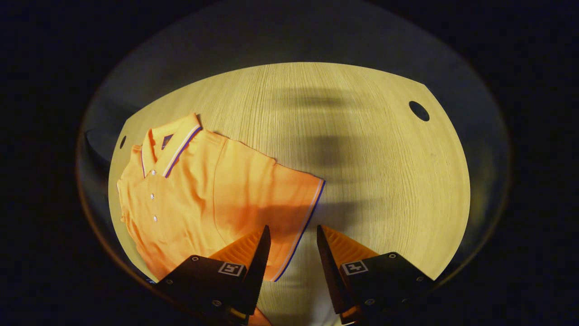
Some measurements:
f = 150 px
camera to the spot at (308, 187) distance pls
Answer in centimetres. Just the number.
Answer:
14.3
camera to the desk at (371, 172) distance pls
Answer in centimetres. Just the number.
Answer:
13.9
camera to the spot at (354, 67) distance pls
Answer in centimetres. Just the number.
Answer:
19.0
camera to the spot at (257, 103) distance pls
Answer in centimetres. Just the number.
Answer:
17.4
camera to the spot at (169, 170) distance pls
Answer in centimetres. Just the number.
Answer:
15.7
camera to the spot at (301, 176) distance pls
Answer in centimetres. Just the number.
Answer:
14.6
